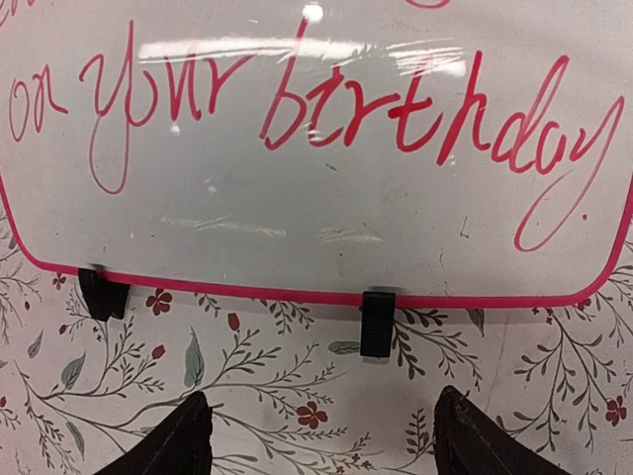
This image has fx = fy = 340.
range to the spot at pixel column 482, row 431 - 6 centimeters
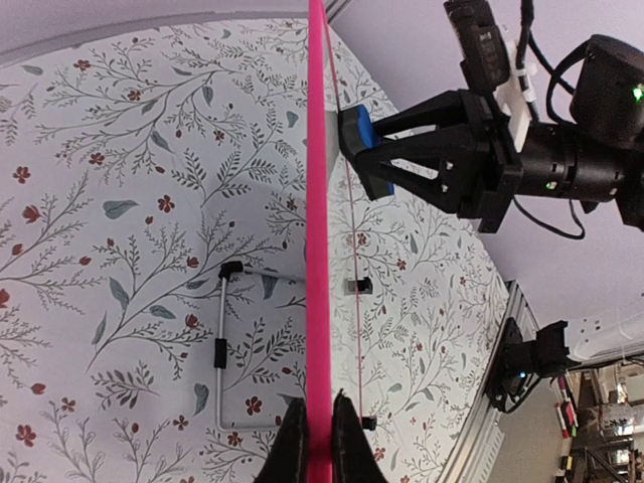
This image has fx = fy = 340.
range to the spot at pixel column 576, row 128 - 19 centimeters
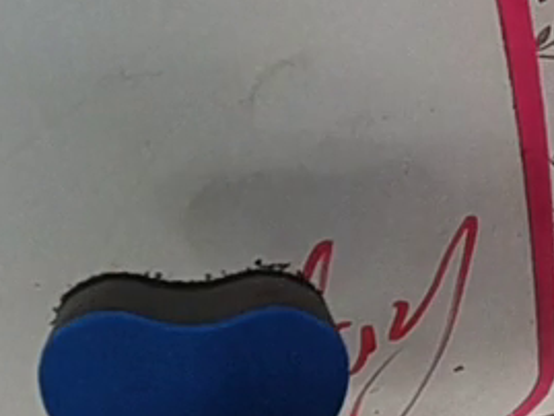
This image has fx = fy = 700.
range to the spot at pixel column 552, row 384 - 23 centimeters
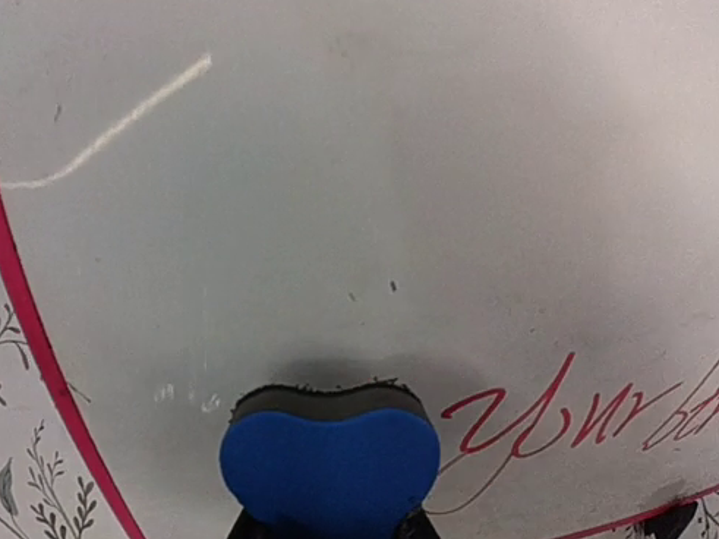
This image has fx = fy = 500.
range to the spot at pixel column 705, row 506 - 23 centimeters
